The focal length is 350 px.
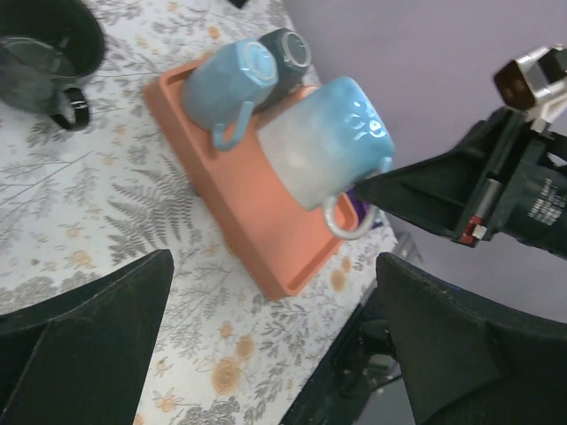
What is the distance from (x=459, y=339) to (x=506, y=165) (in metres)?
0.212

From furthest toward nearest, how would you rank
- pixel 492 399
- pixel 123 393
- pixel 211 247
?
pixel 211 247 → pixel 123 393 → pixel 492 399

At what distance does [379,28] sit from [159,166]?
474 millimetres

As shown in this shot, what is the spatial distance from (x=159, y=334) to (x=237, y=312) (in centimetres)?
10.8

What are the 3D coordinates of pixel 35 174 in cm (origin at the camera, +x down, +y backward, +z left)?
(-4.0, -33.3, 23.3)

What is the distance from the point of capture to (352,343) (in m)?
0.585

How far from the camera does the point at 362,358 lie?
1.932 feet

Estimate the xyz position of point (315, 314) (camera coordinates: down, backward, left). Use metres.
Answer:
(0.158, -0.553, -0.062)

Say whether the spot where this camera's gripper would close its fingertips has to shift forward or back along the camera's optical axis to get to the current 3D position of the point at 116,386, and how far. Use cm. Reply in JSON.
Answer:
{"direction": "back", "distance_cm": 5.1}

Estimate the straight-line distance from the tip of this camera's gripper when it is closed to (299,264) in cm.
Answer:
38.7

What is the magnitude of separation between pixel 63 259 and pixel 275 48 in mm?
337

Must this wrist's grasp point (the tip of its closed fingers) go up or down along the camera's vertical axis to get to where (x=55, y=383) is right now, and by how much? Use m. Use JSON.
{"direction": "down", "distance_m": 0.017}

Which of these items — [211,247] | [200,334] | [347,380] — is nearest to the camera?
[200,334]

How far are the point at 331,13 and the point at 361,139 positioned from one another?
517 mm

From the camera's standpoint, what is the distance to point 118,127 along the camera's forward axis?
398 mm

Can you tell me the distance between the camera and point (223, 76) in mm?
387

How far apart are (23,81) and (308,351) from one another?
0.477 meters

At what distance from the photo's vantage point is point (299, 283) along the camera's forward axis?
19.48 inches

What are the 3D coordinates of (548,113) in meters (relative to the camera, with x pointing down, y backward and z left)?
(-0.075, -0.251, -0.199)

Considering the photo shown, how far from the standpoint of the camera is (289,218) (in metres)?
0.536

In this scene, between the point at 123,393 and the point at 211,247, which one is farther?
the point at 211,247

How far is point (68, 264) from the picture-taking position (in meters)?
0.337

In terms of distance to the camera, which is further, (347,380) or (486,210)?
(347,380)

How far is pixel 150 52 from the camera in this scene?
446 mm

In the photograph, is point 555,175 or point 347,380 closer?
point 555,175

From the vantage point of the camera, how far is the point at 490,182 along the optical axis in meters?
0.240

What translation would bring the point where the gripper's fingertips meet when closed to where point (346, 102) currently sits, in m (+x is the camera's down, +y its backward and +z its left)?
(-0.099, -0.097, -0.051)
